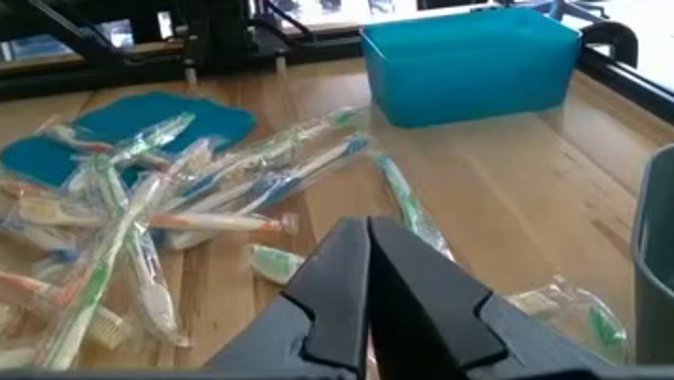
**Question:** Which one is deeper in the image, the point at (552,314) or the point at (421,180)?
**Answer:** point at (421,180)

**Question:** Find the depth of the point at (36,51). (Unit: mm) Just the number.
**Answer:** 930

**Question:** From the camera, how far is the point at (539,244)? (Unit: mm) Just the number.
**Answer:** 395

